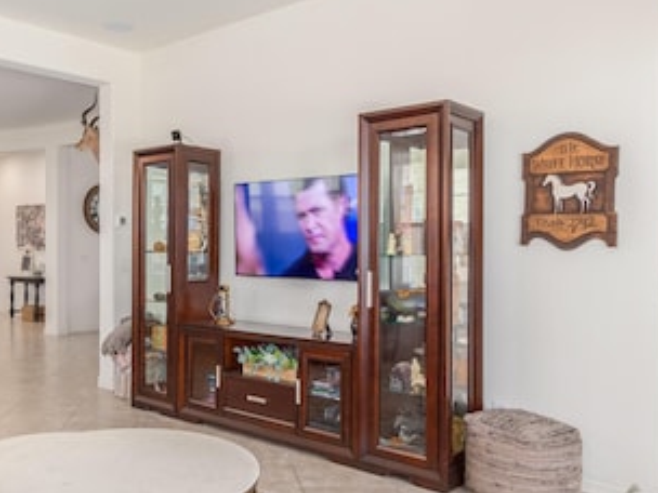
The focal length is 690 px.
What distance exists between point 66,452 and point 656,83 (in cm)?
314

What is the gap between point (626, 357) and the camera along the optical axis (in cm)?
366

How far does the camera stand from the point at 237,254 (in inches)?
197

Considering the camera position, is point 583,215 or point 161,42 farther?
point 161,42

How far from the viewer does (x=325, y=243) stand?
14.8ft

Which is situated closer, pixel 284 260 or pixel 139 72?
pixel 284 260

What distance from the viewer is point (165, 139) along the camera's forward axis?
18.2 feet

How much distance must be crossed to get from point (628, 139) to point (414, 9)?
4.70ft

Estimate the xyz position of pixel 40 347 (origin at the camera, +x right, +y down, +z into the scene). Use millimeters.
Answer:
(-3398, 1191, 7633)

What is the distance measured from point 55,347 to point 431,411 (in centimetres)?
545

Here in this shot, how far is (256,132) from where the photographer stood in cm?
497

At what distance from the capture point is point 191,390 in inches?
189

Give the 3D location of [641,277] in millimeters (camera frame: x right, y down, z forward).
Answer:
(1446, 145, 3611)

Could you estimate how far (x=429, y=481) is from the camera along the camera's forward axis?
3.71m

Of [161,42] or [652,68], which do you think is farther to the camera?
[161,42]

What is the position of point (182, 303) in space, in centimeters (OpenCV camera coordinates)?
(-106, 41, 483)

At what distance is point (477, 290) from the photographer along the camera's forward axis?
3933 millimetres

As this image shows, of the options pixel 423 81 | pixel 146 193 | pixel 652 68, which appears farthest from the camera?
pixel 146 193

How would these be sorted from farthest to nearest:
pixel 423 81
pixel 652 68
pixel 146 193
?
1. pixel 146 193
2. pixel 423 81
3. pixel 652 68

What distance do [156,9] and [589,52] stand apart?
8.97 ft

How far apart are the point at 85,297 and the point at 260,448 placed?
5741mm

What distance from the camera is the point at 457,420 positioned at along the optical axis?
12.7 feet

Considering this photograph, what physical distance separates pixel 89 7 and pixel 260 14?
1223mm
